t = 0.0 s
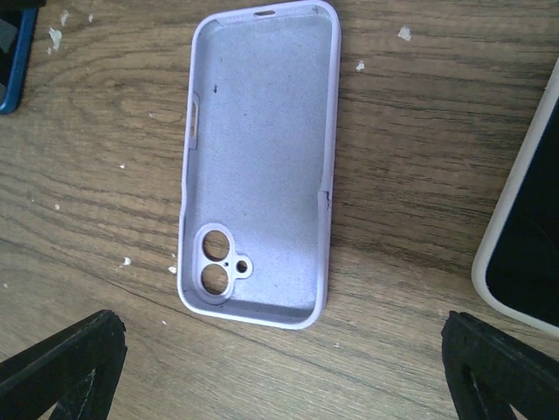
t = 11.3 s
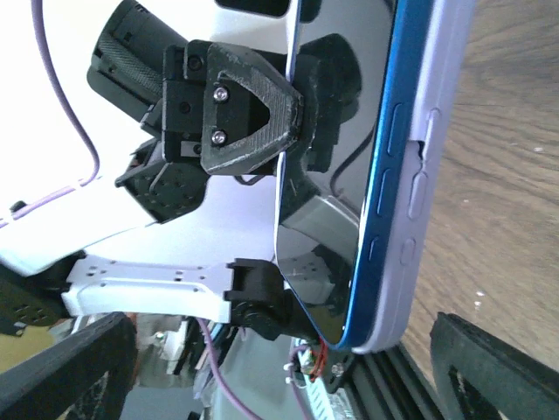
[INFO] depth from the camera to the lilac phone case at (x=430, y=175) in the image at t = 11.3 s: 3.1 inches
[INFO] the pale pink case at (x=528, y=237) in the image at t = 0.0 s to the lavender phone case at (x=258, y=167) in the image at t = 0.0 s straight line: 4.6 inches
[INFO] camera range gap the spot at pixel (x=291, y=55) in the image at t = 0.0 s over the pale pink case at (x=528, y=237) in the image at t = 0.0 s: 1.8 inches
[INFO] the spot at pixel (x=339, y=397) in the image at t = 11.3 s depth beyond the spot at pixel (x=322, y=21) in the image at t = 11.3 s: 11.5 inches
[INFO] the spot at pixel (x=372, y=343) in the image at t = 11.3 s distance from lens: 3.5 inches
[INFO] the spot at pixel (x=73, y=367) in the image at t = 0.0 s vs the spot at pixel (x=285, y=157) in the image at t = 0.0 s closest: The spot at pixel (x=73, y=367) in the image at t = 0.0 s
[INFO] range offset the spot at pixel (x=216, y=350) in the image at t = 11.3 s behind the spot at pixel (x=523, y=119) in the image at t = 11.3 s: 21.5 inches
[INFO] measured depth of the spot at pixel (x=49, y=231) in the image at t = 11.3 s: 13.3 inches
